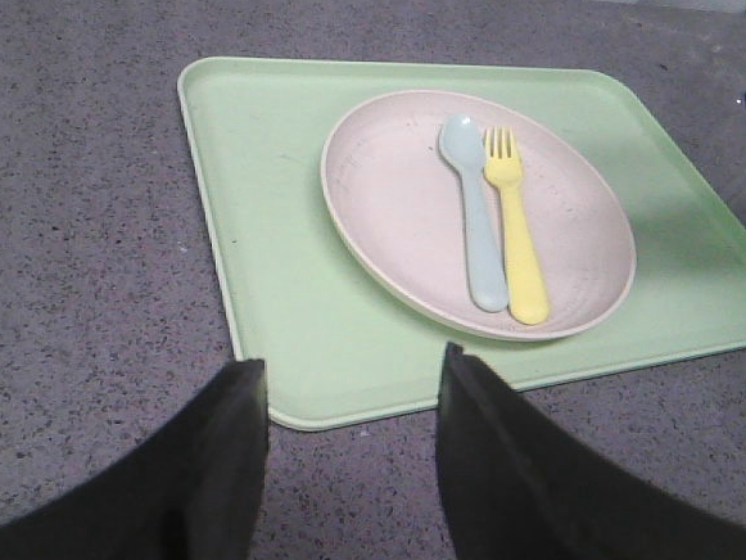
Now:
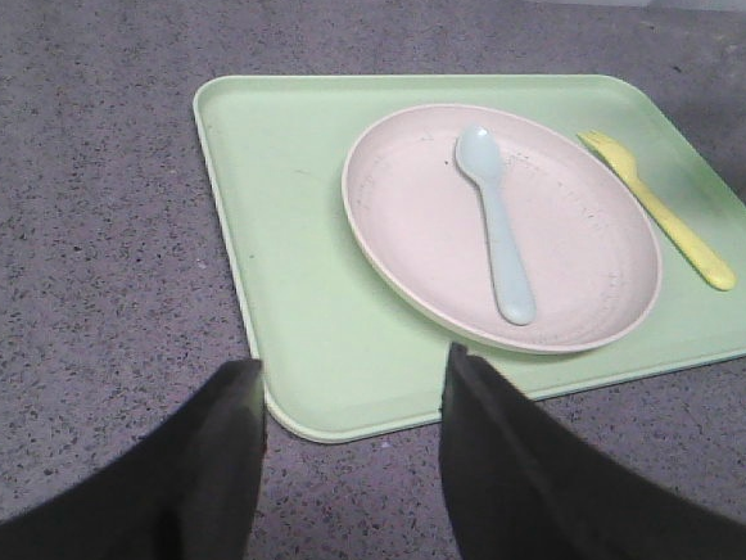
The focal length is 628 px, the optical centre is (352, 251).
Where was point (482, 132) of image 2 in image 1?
[466, 121]
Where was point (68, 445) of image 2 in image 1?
[42, 427]
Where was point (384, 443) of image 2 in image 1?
[363, 432]
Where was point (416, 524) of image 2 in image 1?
[393, 513]
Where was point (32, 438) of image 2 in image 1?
[5, 420]
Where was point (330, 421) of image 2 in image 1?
[309, 409]
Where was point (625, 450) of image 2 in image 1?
[600, 443]
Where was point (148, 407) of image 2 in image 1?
[124, 391]
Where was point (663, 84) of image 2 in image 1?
[649, 81]
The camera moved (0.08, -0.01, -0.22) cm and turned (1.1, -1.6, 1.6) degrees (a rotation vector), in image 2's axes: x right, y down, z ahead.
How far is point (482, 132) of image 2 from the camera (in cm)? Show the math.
Same point in image 1: (466, 121)
Lens distortion: small
Without the rotation = (466, 121) rotated by (-1.1, 1.6, -1.6) degrees = (480, 129)
Shift in y = 129 - 132 = -3 px, too small to triangulate
Estimated depth: about 44.8 cm
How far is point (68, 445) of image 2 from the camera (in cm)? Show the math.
Same point in image 1: (42, 427)
Lens distortion: small
Without the rotation = (42, 427) rotated by (-1.1, 1.6, -1.6) degrees = (67, 446)
Shift in x = 67 - 68 = -1 px, too small to triangulate
Estimated depth: about 27.0 cm
